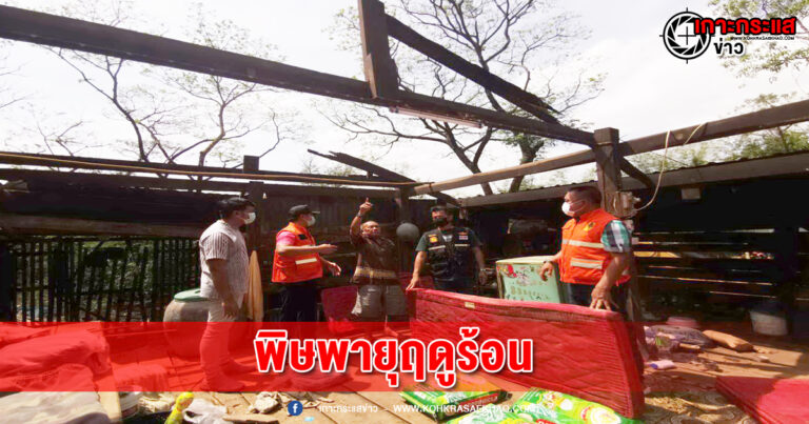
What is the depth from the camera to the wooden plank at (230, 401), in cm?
332.2
